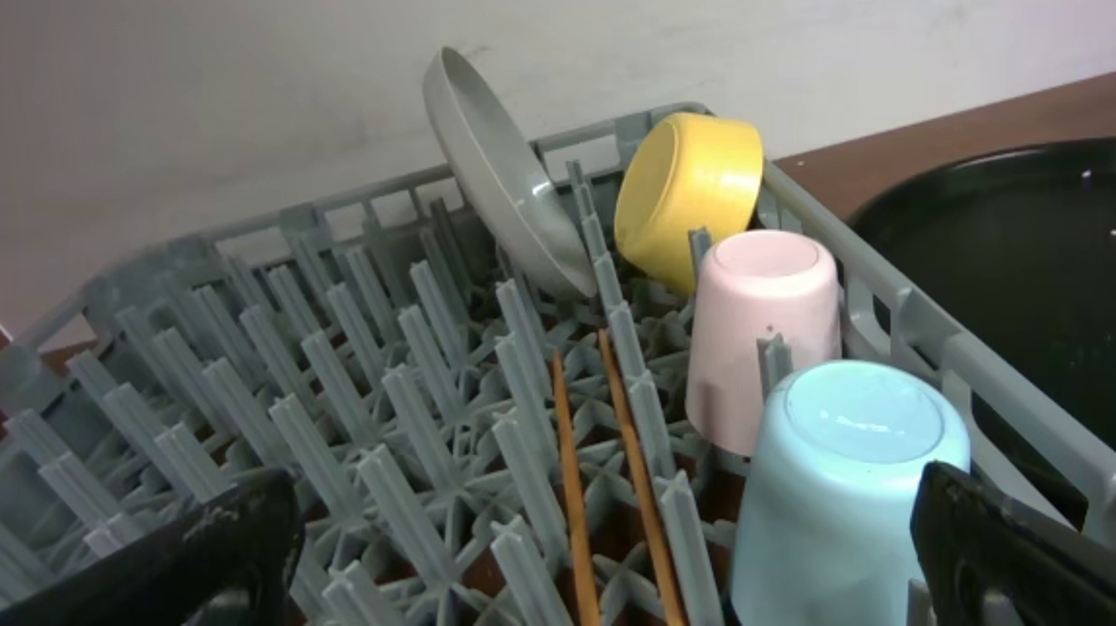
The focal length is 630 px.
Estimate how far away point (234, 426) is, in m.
0.35
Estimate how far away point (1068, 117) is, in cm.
56.0
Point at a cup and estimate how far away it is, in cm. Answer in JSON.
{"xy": [768, 294], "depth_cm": 25.3}
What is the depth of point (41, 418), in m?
0.38
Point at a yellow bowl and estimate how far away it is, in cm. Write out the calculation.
Location: (695, 170)
Edge pixels: (643, 269), (732, 121)
Size in the image = sqrt((732 - 643)^2 + (269 - 121)^2) = 173 px
Physical size: about 10.4 cm
Depth = focal length * physical size / size in the image = 630 * 10.4 / 173 = 37.9 cm
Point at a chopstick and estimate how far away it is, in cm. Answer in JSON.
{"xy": [574, 492], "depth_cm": 29.1}
